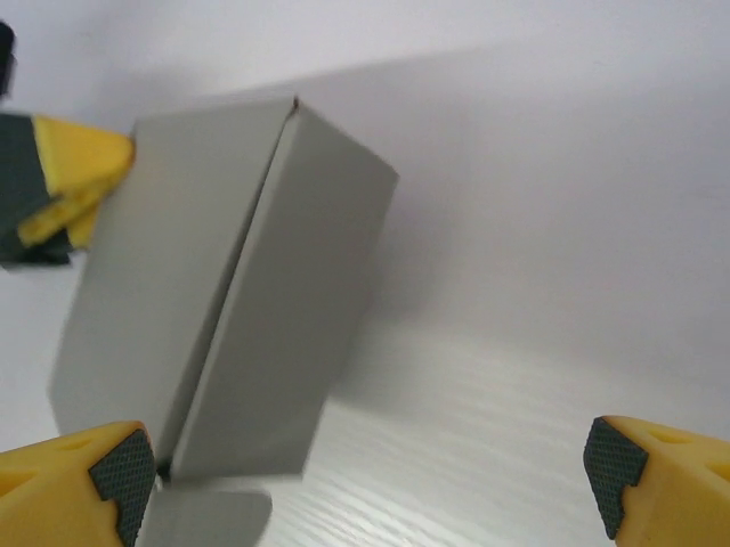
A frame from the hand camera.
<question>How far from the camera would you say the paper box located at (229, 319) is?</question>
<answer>Its depth is about 112 mm.</answer>
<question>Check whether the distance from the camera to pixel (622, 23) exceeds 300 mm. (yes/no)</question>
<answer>no</answer>
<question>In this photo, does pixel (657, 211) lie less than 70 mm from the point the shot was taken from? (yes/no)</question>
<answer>no</answer>
